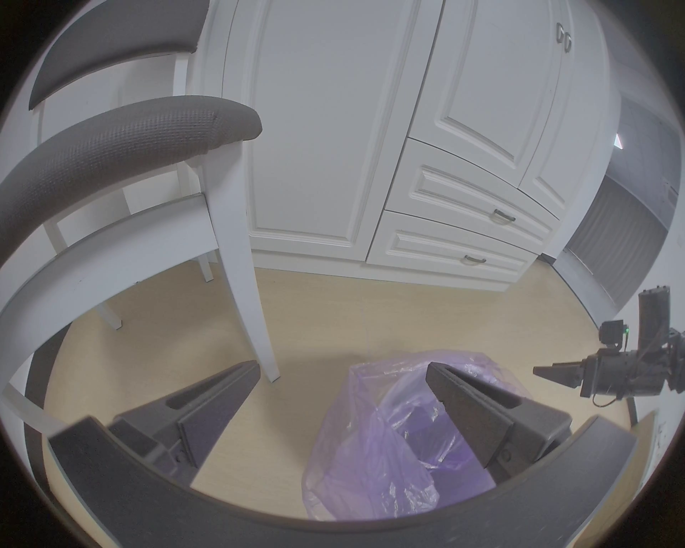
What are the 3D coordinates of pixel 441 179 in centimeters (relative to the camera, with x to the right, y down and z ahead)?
(24.5, -23.7, 39.4)

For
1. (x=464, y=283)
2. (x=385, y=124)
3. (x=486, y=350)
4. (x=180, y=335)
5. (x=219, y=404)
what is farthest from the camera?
(x=464, y=283)

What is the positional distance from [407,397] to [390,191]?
421 millimetres

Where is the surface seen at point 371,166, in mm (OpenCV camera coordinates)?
(66, -244, 378)

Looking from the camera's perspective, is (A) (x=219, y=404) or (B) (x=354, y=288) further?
(B) (x=354, y=288)

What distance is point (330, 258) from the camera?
0.57m

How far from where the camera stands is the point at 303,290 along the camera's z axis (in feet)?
1.82

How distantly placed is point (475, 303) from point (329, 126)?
0.80 meters

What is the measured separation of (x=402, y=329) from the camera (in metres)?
0.52

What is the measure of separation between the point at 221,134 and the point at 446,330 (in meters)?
0.66

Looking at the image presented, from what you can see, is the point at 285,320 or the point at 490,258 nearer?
the point at 285,320

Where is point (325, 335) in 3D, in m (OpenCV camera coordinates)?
(-0.043, 0.155, 0.462)

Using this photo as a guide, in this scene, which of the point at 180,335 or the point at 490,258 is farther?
the point at 490,258

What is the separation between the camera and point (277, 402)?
0.32 m

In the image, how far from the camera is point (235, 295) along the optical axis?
153 mm

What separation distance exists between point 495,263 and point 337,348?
678 mm

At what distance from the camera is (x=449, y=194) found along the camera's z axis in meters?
0.42

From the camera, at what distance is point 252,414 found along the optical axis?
0.29m

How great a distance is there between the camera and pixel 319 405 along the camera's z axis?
334 mm

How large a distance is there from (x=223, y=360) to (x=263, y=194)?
0.40m

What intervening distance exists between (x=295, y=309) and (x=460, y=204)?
0.55 m

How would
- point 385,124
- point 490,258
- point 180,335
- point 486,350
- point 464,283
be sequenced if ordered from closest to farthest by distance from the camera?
point 385,124, point 180,335, point 486,350, point 490,258, point 464,283

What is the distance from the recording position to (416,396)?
0.566ft
